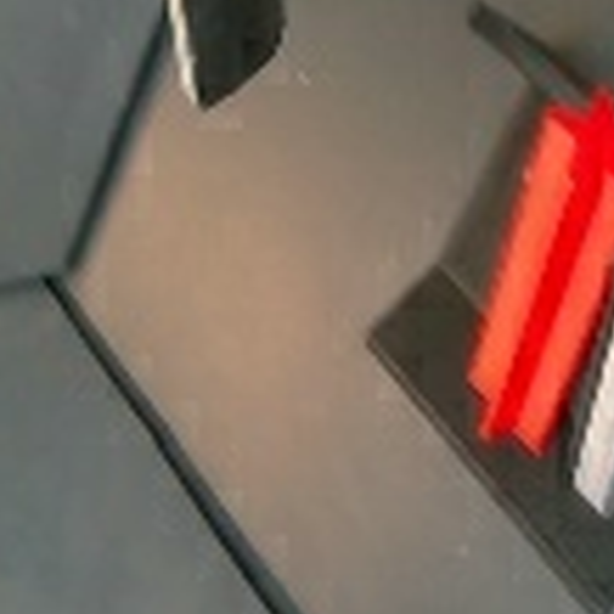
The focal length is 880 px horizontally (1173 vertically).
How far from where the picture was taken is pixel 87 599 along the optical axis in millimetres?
417

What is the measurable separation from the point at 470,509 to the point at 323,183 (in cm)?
12.6

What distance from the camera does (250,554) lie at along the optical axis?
0.43m

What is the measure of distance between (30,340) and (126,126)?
0.10m

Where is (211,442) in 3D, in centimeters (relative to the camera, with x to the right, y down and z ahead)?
(-4.7, 5.1, 43.7)

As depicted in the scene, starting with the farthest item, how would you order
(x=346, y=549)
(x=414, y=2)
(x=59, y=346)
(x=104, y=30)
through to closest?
1. (x=59, y=346)
2. (x=104, y=30)
3. (x=346, y=549)
4. (x=414, y=2)

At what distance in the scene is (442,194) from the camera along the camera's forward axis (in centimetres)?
36.4

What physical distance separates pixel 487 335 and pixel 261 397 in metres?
0.14

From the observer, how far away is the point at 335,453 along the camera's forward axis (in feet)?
1.30

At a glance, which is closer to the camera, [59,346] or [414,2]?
[414,2]

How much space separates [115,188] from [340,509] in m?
0.18

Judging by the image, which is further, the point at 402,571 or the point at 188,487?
the point at 188,487

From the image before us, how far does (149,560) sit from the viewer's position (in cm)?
42.3

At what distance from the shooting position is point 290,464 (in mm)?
411

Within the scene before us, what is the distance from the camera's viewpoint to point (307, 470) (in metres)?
0.41

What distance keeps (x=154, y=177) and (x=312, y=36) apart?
4.09 inches

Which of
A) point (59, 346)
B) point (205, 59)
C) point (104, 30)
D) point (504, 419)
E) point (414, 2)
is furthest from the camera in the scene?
point (59, 346)

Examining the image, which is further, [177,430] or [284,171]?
[177,430]

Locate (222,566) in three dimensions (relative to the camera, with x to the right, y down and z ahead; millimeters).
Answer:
(-40, 94, 419)

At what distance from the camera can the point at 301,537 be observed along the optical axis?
16.10 inches

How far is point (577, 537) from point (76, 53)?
292 millimetres

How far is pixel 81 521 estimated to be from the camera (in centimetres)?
43.3

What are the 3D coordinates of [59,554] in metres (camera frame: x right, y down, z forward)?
(-0.119, 0.090, 0.426)
